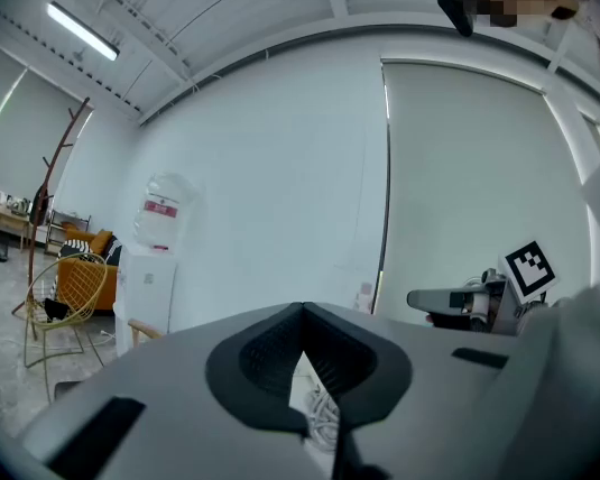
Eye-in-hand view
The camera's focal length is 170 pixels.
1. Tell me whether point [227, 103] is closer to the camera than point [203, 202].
No.
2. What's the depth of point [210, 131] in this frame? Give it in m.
1.080 metres.
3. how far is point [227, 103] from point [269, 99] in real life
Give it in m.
0.490 metres.
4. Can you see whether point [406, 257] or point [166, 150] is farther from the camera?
Point [166, 150].
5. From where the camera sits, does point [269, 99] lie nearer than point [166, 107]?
Yes.
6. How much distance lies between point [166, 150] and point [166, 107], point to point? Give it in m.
1.390 metres.
